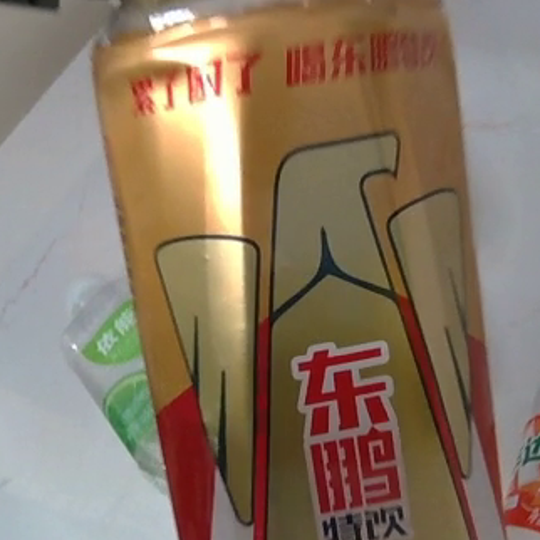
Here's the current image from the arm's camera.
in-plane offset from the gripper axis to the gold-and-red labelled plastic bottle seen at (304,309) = 0.7 centimetres to the right, 2.1 centimetres up
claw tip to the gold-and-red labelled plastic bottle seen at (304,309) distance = 3.1 centimetres
